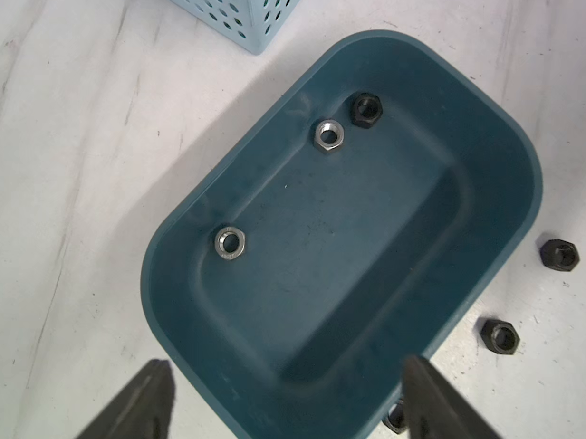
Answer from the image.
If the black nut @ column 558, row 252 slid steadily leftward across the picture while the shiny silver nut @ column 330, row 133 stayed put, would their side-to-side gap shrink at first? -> yes
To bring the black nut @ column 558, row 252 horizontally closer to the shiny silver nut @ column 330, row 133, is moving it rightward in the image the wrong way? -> yes
